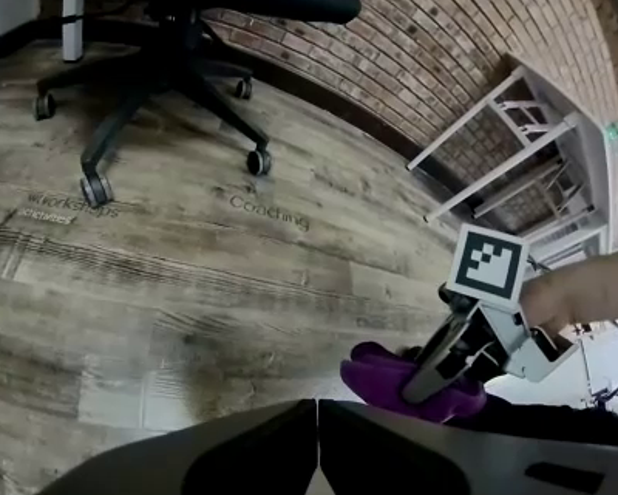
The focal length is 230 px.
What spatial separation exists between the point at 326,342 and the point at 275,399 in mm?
161

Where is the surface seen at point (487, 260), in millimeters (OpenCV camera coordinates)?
(154, 6, 173)

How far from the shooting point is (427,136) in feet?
3.64

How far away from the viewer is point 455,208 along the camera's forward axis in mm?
1269

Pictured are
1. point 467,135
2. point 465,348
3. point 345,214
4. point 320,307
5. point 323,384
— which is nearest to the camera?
point 465,348

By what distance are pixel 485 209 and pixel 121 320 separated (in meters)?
1.90

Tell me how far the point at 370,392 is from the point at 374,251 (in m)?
0.51

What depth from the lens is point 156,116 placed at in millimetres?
558

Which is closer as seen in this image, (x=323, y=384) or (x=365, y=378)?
(x=365, y=378)

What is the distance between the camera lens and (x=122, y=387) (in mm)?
261

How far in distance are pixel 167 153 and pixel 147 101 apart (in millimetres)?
245

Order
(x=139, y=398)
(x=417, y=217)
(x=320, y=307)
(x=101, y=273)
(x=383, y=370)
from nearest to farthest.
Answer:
(x=383, y=370) → (x=139, y=398) → (x=101, y=273) → (x=320, y=307) → (x=417, y=217)

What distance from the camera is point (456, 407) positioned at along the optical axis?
0.569ft

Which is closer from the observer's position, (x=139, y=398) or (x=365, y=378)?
(x=365, y=378)

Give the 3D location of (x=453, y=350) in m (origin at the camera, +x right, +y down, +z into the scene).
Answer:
(0.134, 0.091, 0.180)

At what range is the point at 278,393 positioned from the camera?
36.8 centimetres

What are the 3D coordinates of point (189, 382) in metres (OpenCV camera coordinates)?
(-0.196, 0.210, 0.313)

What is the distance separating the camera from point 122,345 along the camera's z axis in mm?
293

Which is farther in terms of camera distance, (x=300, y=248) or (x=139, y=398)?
(x=300, y=248)

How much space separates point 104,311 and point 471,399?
51.7 centimetres

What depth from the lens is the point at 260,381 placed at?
36.5 centimetres

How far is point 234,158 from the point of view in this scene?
1.998 feet

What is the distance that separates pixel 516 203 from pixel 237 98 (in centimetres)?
188.4
